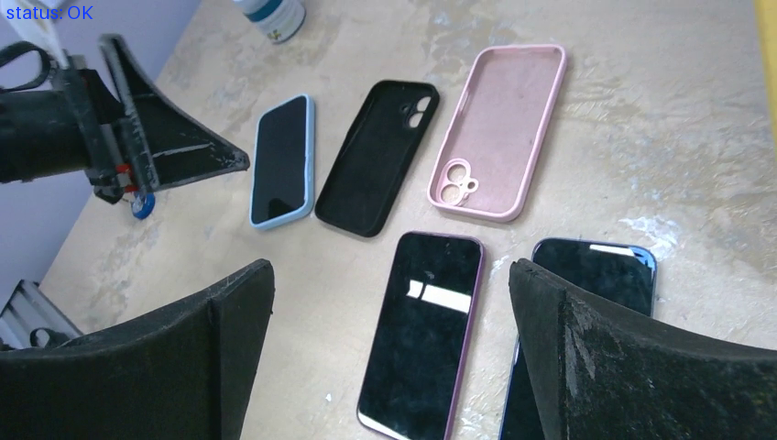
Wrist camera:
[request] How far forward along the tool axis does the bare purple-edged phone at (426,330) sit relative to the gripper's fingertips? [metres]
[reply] 0.035
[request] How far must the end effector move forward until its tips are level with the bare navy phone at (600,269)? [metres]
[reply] 0.049
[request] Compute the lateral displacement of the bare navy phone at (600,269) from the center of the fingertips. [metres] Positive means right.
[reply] 0.127
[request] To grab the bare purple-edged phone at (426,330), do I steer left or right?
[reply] right
